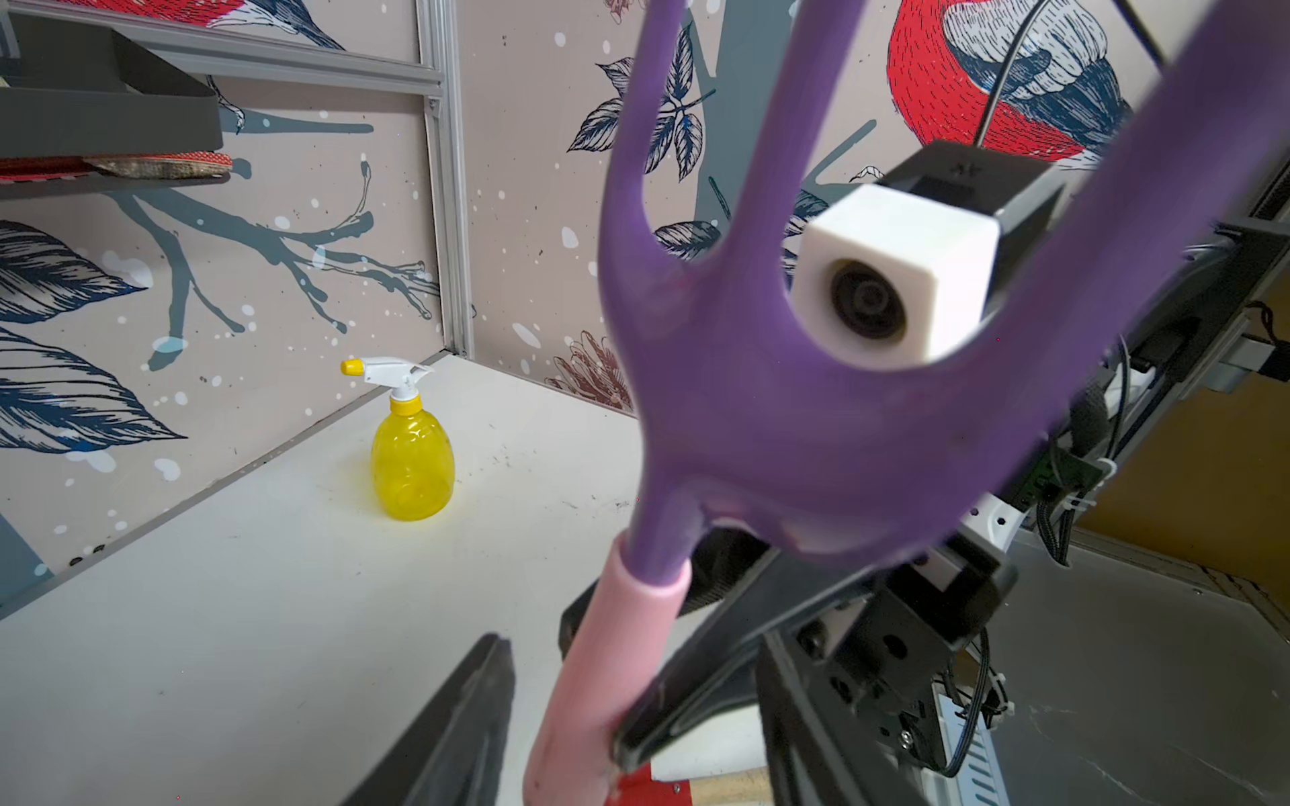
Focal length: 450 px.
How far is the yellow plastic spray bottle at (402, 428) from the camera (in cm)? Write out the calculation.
Real size: about 18.4 cm
Edge pixels: (382, 357), (428, 516)
Size in the image = sqrt((428 - 382)^2 + (516 - 357)^2) = 166 px
Depth = focal length * real size / size in the image = 450 * 18.4 / 166 = 49.9 cm
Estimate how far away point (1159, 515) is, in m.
0.645
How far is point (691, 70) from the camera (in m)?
0.594
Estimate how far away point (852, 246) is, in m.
0.095
